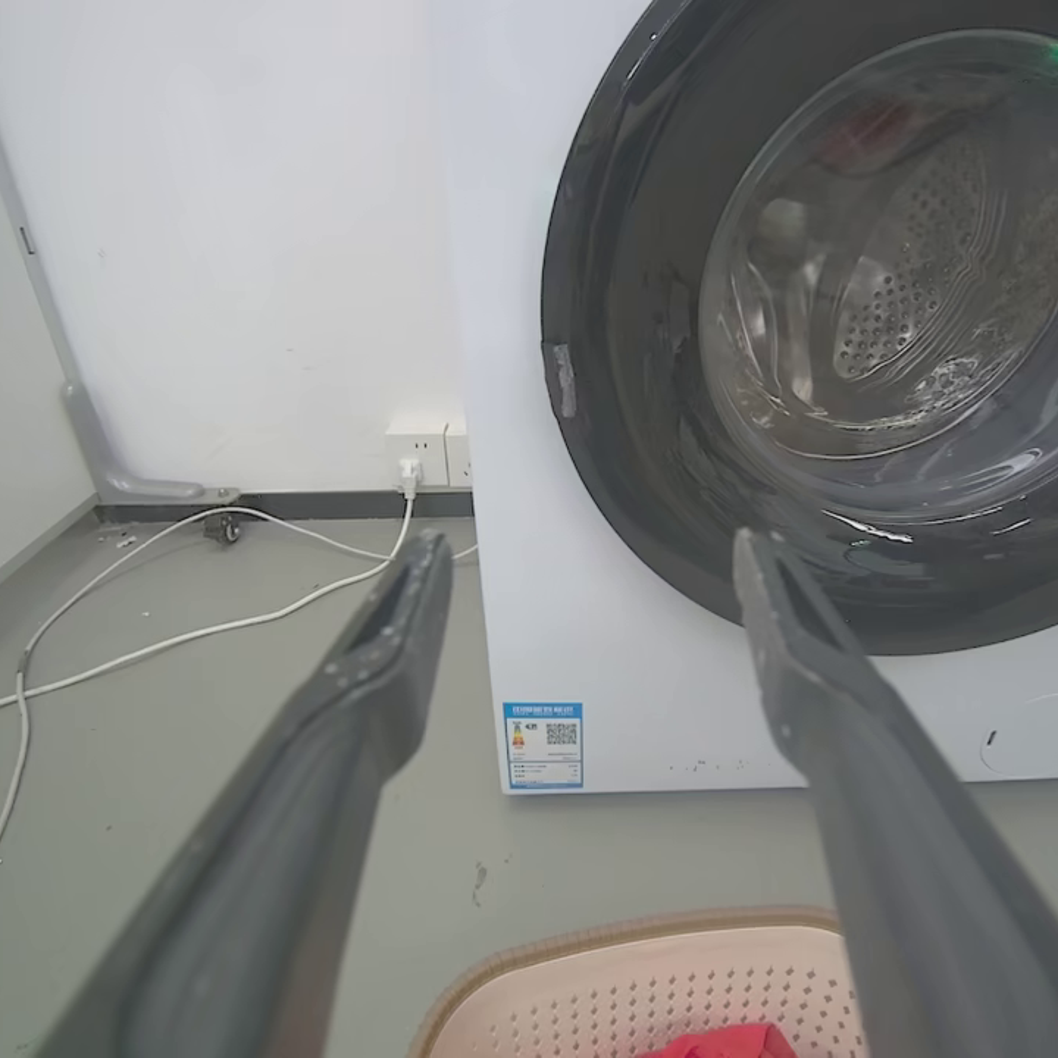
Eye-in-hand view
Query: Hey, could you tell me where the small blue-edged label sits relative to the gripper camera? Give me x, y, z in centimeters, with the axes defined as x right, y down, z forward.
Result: -6.5, 19.5, 65.0
